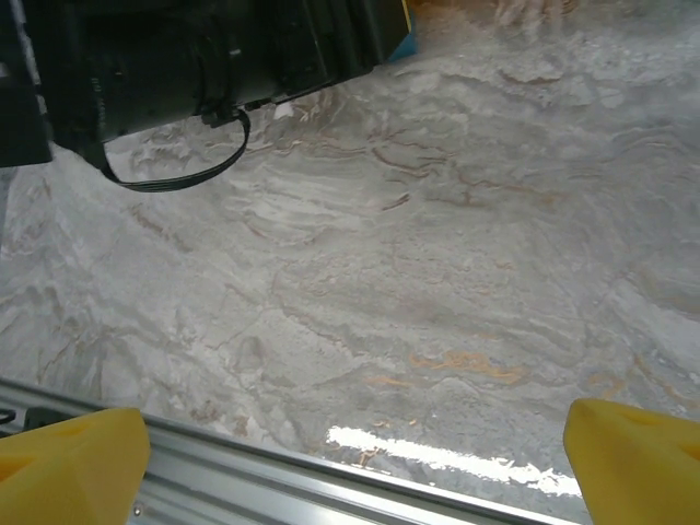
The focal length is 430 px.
> how far past the aluminium rail at [219, 481] is the spot at [9, 252], depth-wise
1) 5.3 inches
2) 9.4 inches
3) 16.8 inches
4) 30.0 inches
2
> Of the spot at [468, 315] and the spot at [153, 474], which has the smaller depth?
1) the spot at [468, 315]
2) the spot at [153, 474]
1
> Need to know how much deeper the spot at [153, 212] is than the spot at [535, 59].
1) 4.2 inches
2) 7.1 inches
2
> depth from camera for the spot at [270, 256]
1) 25.9 inches
2) 14.7 inches
2
